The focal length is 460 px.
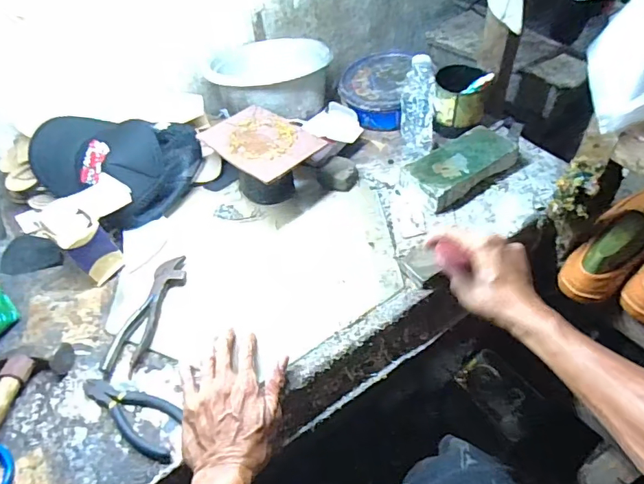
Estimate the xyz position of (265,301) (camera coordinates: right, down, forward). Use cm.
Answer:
(-7.9, 8.3, 65.1)

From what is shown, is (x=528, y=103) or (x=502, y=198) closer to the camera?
(x=502, y=198)

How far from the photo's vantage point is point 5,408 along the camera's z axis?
1.780 feet

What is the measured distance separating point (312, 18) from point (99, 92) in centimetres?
47.2

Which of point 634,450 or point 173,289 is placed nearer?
point 634,450

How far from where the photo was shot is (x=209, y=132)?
0.76m

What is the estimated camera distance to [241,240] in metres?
0.73

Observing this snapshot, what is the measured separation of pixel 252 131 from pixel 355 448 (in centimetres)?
64.5

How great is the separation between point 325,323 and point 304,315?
3.2 cm

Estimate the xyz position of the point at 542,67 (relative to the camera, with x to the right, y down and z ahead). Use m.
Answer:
(0.456, -0.362, 0.963)

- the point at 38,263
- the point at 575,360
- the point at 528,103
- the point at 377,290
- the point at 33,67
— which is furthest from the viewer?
the point at 528,103

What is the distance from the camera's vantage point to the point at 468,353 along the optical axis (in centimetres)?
110.4

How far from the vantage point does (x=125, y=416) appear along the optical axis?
54.0 centimetres

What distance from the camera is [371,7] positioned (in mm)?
1087

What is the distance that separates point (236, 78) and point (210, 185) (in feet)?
0.67

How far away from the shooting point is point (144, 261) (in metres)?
0.71

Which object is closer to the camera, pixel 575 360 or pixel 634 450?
pixel 634 450

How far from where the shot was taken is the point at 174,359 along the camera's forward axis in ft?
1.93

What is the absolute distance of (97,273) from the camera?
681mm

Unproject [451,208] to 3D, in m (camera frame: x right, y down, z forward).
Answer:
(0.203, -0.052, 0.729)

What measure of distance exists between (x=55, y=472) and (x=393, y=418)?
26.45 inches

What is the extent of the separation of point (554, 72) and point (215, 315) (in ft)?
2.71

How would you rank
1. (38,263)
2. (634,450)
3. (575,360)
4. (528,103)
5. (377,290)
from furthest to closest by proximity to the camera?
(528,103) > (38,263) > (377,290) > (575,360) > (634,450)
